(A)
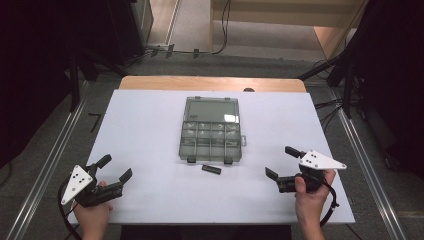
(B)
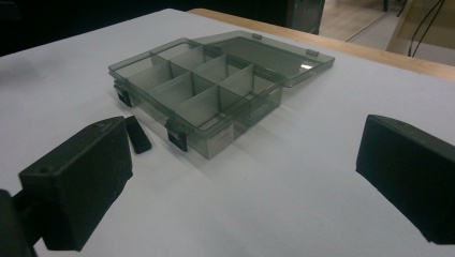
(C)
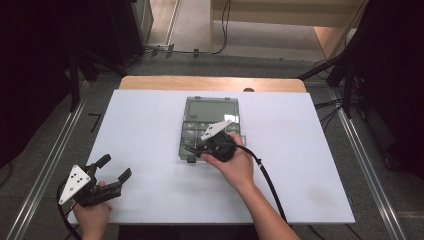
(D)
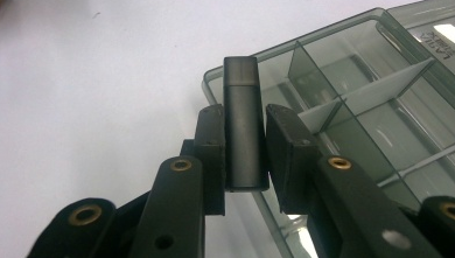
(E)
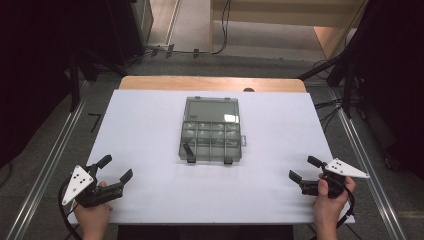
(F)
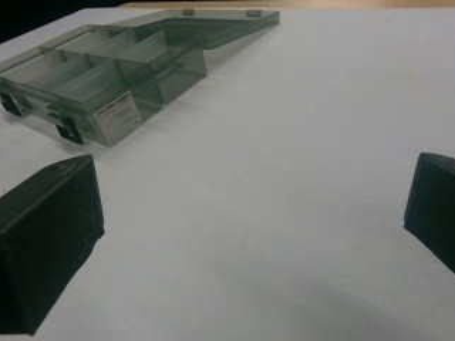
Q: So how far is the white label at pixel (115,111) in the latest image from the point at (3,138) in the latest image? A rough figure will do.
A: 14 cm
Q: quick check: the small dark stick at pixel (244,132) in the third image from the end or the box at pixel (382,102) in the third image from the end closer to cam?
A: The small dark stick
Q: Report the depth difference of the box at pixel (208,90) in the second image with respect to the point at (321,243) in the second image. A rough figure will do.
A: 9 cm
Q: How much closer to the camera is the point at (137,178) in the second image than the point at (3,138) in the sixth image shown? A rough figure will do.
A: 7 cm
